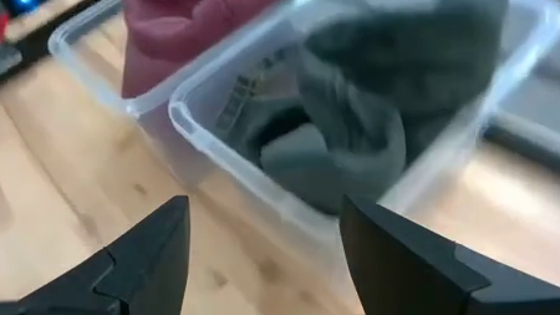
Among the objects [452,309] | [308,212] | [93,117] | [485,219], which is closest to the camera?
[452,309]

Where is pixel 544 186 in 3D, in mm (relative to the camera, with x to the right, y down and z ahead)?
(233, 25, 386)

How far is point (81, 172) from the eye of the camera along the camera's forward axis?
18.65 inches

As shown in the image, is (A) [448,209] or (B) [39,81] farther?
(B) [39,81]

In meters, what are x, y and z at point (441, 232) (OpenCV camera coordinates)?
(0.139, 0.065, 0.373)

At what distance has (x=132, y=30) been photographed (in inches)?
14.49

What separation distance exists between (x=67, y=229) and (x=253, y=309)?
0.23 m

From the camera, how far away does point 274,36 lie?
0.35 m

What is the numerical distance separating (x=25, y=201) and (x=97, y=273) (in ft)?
1.58

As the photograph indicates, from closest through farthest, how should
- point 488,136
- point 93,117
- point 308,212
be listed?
point 308,212
point 488,136
point 93,117

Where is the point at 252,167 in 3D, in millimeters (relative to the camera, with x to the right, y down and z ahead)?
(-18, 6, 258)

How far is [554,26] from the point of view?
0.30 metres

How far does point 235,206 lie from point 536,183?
0.912ft

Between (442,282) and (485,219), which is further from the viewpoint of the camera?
(485,219)

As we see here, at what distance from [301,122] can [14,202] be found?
372 mm

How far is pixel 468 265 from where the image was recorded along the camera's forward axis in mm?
71

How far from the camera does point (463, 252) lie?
76 mm

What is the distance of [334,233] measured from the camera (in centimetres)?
23.4

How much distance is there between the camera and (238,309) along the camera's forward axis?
0.35 m

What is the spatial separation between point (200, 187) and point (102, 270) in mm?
378

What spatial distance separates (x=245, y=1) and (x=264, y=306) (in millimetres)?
269

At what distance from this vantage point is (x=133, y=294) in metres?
0.06

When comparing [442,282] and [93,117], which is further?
[93,117]
